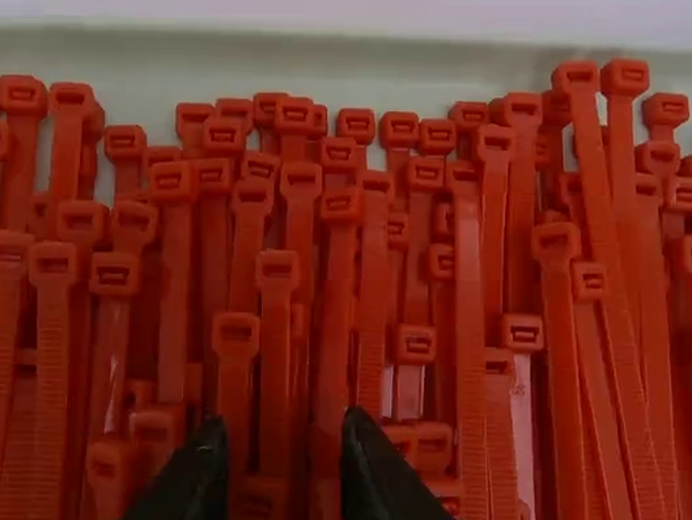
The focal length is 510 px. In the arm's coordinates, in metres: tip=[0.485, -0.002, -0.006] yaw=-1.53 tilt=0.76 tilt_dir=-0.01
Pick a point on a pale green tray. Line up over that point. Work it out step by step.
Pale green tray: at (247, 58)
Where the gripper would land: (285, 438)
Offset right in the picture ~ -0.009 m
Offset up in the picture ~ 0.091 m
Picture right, in the arm's axes = (cos(yaw), sin(yaw)) = (cos(-1.53), sin(-1.53)) = (0.041, -0.999)
Picture up, in the arm's axes = (-sin(yaw), cos(yaw)) = (0.999, 0.041)
Move = offset right * picture right + offset up * picture up = -0.009 * (0.041, -0.999) + 0.091 * (0.999, 0.041) = (0.091, 0.013) m
New position = tip + move = (0.485, -0.002) + (0.091, 0.013) = (0.576, 0.011) m
Length of the move = sqrt(0.091**2 + 0.013**2) = 0.092 m
Lined up already (within 0.02 m)? 0.092 >= 0.02, so no
